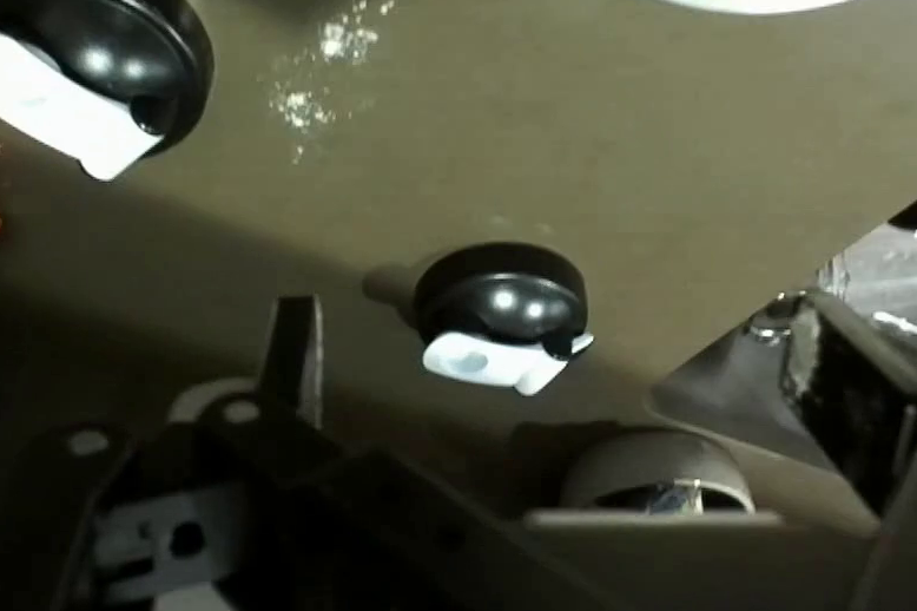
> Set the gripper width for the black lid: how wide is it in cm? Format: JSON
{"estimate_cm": 10.0}
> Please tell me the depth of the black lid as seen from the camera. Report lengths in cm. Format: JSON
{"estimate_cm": 44.0}
